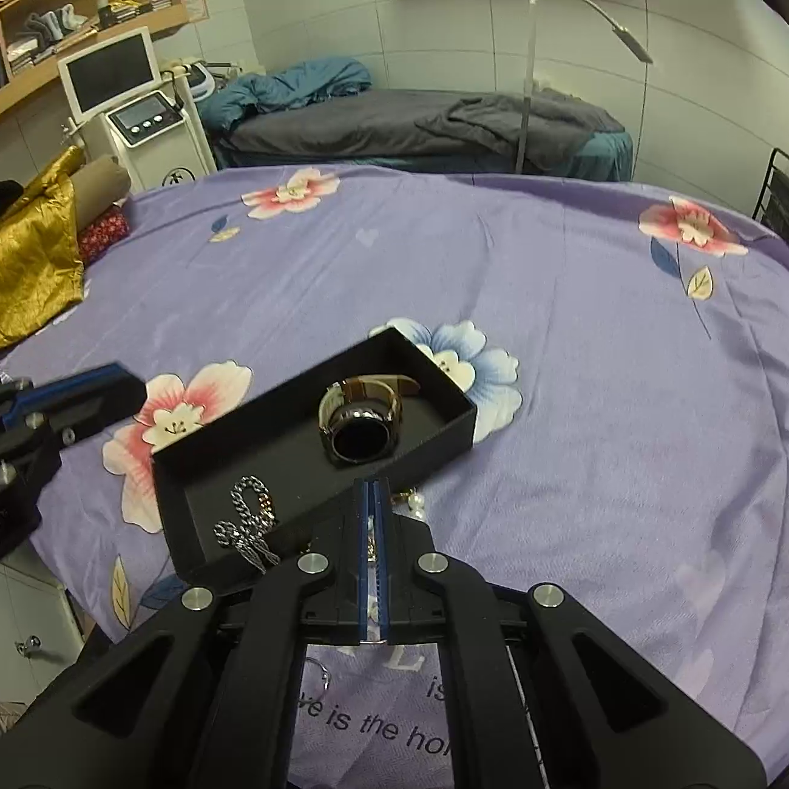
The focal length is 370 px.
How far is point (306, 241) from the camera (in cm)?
44.3
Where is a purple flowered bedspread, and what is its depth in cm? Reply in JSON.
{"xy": [649, 360], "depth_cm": 23.9}
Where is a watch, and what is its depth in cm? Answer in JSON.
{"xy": [359, 414], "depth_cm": 22.5}
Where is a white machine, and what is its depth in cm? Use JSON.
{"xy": [133, 116], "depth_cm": 76.9}
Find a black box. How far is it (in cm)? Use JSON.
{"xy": [268, 439], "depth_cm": 26.5}
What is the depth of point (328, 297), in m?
0.366
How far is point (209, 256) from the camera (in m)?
0.461
